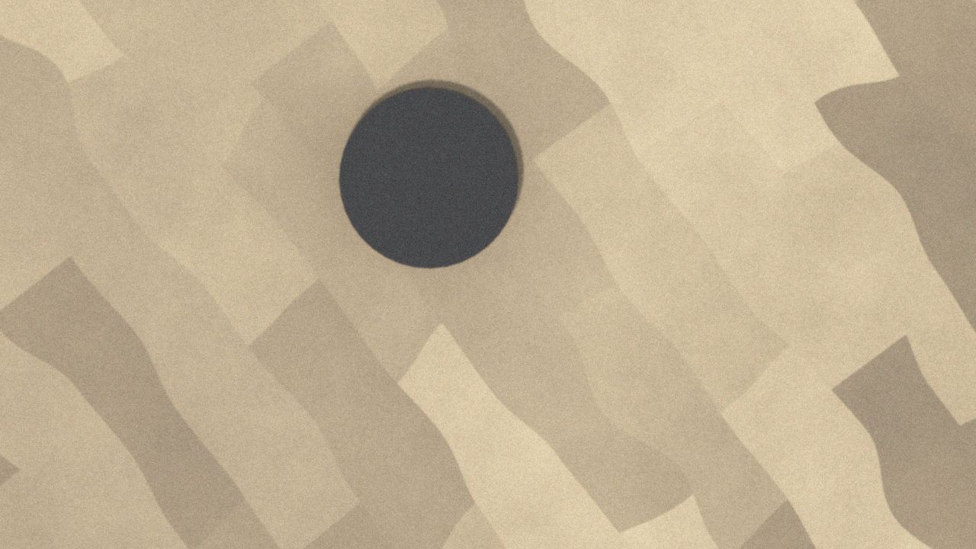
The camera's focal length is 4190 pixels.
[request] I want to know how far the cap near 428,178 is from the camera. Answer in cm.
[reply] Around 90.2 cm.
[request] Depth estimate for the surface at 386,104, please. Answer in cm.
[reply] Around 90.0 cm.
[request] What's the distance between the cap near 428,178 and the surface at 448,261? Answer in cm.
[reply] Around 1.8 cm.
